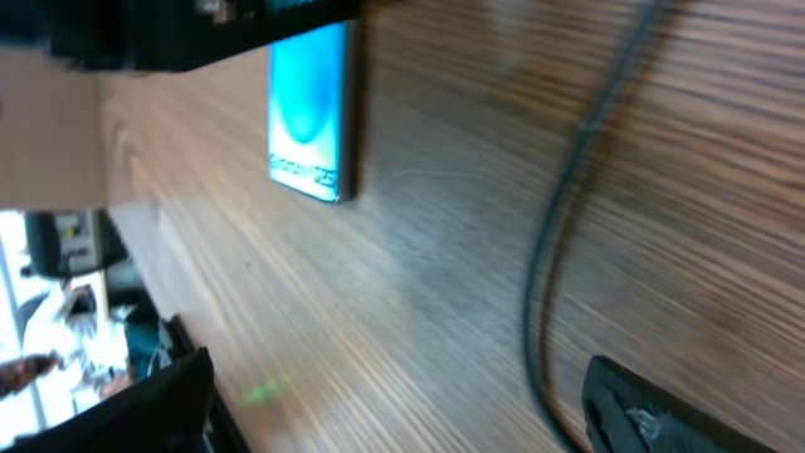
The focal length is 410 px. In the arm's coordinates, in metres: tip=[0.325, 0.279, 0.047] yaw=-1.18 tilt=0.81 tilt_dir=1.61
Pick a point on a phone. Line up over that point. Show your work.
Phone: pixel (315, 57)
Spot straight below the gripper: (523, 308)
Gap right in the image ≈ -0.103 m
Gap up in the image ≈ 0.093 m
Image right, in the arm's axes = (cos(yaw), sin(yaw)) = (cos(-1.18), sin(-1.18)) = (0.381, -0.925)
Image up, in the arm's axes = (-sin(yaw), cos(yaw)) = (0.925, 0.381)
Move = gap right × image right + gap up × image up = -0.103 × (0.381, -0.925) + 0.093 × (0.925, 0.381) = (0.047, 0.131) m
New position = tip + move = (0.325, 0.279) + (0.047, 0.131) = (0.372, 0.410) m
Length of the move = √(0.047² + 0.131²) = 0.139 m
Lined up already (within 0.02 m)? 0.139 ≥ 0.02, so no
